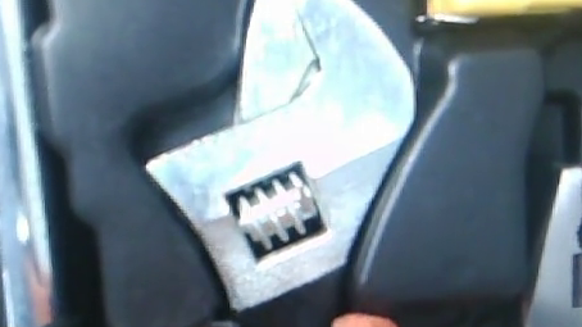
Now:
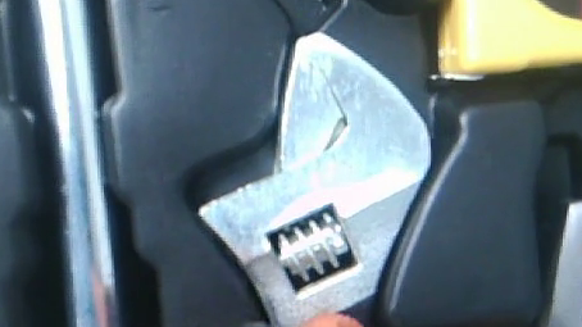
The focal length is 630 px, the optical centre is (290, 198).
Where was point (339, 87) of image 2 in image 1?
[312, 24]
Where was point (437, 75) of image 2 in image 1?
[425, 16]
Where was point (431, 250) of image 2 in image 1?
[409, 217]
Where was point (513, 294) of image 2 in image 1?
[497, 267]
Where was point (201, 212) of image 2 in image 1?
[150, 166]
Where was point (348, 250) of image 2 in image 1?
[316, 215]
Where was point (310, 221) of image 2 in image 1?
[275, 181]
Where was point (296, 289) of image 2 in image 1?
[257, 258]
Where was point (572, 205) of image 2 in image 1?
[566, 171]
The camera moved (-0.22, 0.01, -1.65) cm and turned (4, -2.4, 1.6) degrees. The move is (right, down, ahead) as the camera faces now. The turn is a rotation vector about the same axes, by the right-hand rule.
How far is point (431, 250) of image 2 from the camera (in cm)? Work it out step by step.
In image 1: (409, 217)
Lens distortion: small
Corrected for the turn = (409, 217) rotated by (-4, 2.4, -1.6) degrees = (438, 258)
Disparity in y = 258 − 250 = 8 px, too small to triangulate
Depth ≈ 13.4 cm
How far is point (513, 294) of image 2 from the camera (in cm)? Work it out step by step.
In image 1: (497, 267)
Lens distortion: small
Corrected for the turn = (497, 267) rotated by (-4, 2.4, -1.6) degrees = (531, 307)
Disparity in x = 531 − 513 = 18 px
Pixels from centre = 531 − 290 = 241 px
Depth = (focal length × move right − pixels from centre × move ahead) ÷ disparity = (630 × (-0.22) − 241 × (-1.65)) ÷ 18 = (-138.6 − (-397.65)) ÷ 18 = 259.05 ÷ 18 = 14.4 cm
